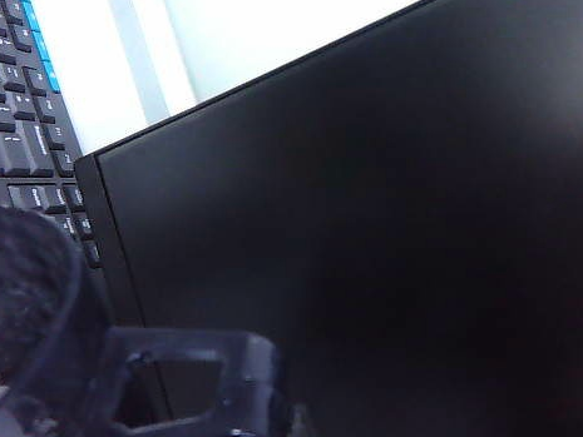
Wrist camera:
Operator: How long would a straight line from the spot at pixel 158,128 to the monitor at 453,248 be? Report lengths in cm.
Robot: Approximately 15.1 centimetres.
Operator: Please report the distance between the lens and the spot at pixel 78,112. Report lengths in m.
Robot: Roughly 0.424 metres.
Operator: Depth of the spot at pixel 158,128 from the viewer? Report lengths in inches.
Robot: It's 11.0 inches away.
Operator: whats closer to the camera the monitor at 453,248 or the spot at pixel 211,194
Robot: The monitor at 453,248, I think.
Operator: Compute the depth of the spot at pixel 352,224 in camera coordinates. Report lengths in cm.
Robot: Roughly 24.5 centimetres.
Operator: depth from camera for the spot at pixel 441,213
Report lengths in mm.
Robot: That's 230 millimetres.
